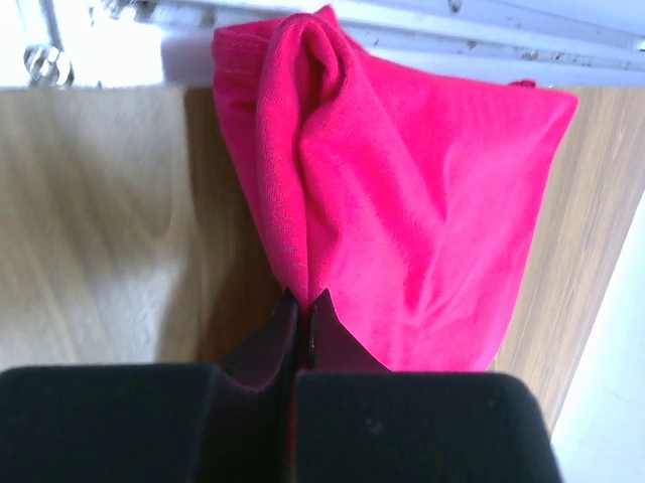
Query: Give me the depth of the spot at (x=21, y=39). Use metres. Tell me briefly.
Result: In camera coordinates, the spot at (x=21, y=39) has a depth of 0.112 m.
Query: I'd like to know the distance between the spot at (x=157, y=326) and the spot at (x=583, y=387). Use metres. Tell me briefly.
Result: The distance separating the spot at (x=157, y=326) and the spot at (x=583, y=387) is roughly 0.747 m.
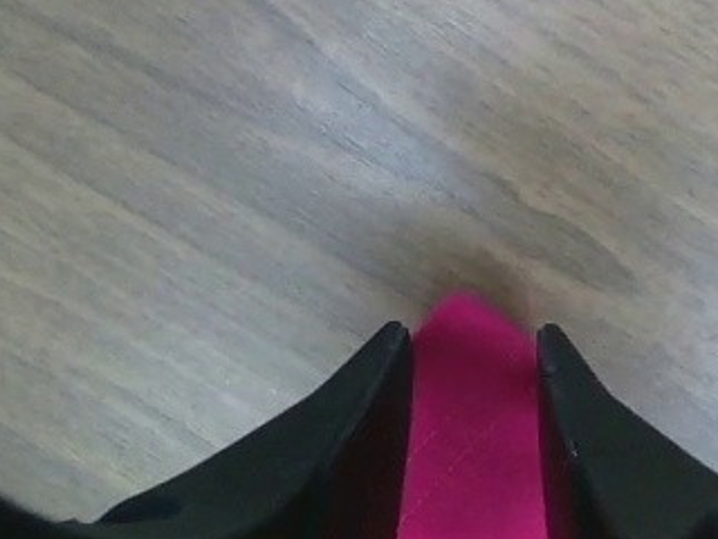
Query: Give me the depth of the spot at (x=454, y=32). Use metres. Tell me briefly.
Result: In camera coordinates, the spot at (x=454, y=32) has a depth of 0.153 m.
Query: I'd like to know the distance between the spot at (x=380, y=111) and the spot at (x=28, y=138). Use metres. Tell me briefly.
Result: The distance separating the spot at (x=380, y=111) and the spot at (x=28, y=138) is roughly 0.065 m.
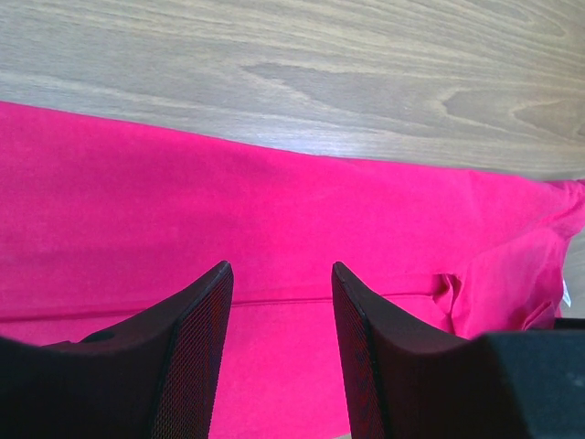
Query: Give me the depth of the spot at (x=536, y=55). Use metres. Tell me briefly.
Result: In camera coordinates, the spot at (x=536, y=55) has a depth of 0.379 m.
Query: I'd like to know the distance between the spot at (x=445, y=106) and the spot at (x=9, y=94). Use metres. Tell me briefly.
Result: The distance separating the spot at (x=445, y=106) and the spot at (x=9, y=94) is roughly 0.319 m.
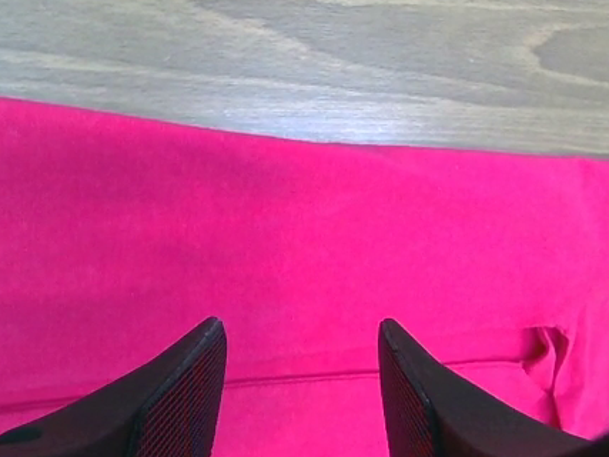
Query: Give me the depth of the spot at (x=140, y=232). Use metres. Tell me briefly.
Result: In camera coordinates, the spot at (x=140, y=232) has a depth of 0.220 m.
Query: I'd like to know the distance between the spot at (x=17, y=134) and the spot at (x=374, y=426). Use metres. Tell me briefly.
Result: The distance separating the spot at (x=17, y=134) and the spot at (x=374, y=426) is roughly 0.204 m.
